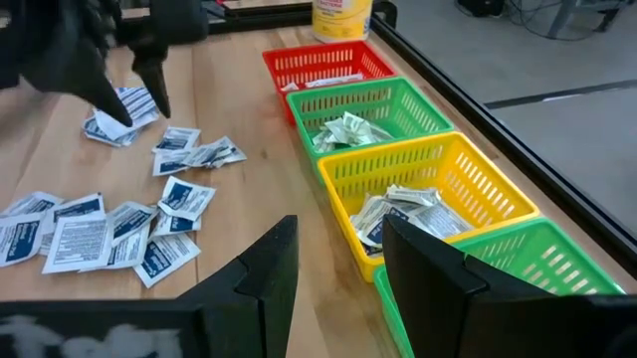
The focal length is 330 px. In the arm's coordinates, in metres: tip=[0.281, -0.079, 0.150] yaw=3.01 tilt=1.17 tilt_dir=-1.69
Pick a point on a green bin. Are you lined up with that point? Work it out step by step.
Green bin: at (530, 249)
Spot straight below the gripper: below the image
Offset right in the image ≈ 0.159 m
Offset up in the image ≈ 0.084 m
Image right, in the arm's axes = (cos(yaw), sin(yaw)) = (cos(3.01), sin(3.01)) = (-0.991, 0.131)
Image up, in the arm's axes = (-sin(yaw), cos(yaw)) = (-0.131, -0.991)
Move = offset right × image right + offset up × image up = 0.159 × (-0.991, 0.131) + 0.084 × (-0.131, -0.991) = (-0.169, -0.062) m
Goal = tip + move = (0.281, -0.079) + (-0.169, -0.062) = (0.112, -0.141) m
Length of the move = √((-0.169)² + (-0.062)²) = 0.180 m
Lined up (within 0.02 m)? 0.180 ≥ 0.02, so no
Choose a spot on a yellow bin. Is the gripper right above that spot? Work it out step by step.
Yellow bin: at (439, 160)
Spot straight below the gripper: below the image
Offset right in the image ≈ 0.115 m
Offset up in the image ≈ 0.194 m
Image right, in the arm's axes = (cos(yaw), sin(yaw)) = (cos(3.01), sin(3.01)) = (-0.991, 0.131)
Image up, in the arm's axes = (-sin(yaw), cos(yaw)) = (-0.131, -0.991)
Move = offset right × image right + offset up × image up = 0.115 × (-0.991, 0.131) + 0.194 × (-0.131, -0.991) = (-0.139, -0.177) m
Goal = tip + move = (0.281, -0.079) + (-0.139, -0.177) = (0.142, -0.256) m
Length of the move = √((-0.139)² + (-0.177)²) = 0.225 m
Lined up (within 0.02 m)? 0.225 ≥ 0.02, so no
